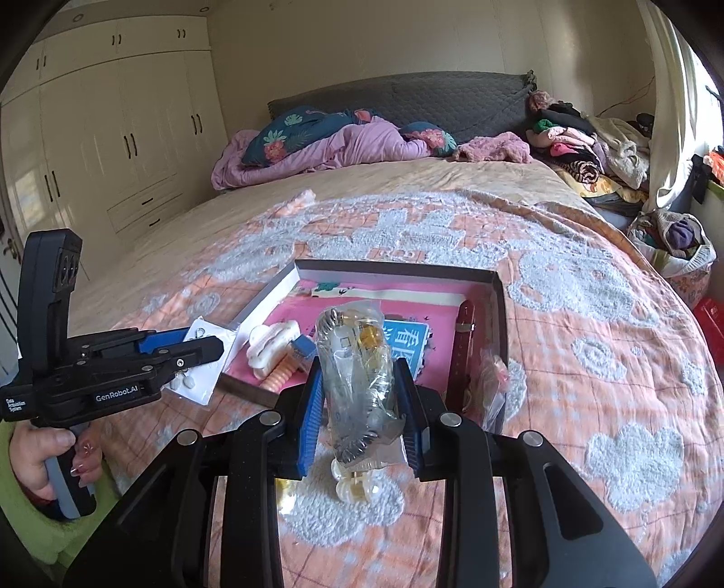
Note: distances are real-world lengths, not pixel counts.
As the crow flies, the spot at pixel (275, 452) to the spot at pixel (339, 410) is 4.4cm.
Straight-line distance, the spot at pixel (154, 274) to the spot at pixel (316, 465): 72.5cm.
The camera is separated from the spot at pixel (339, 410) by 10.7cm.
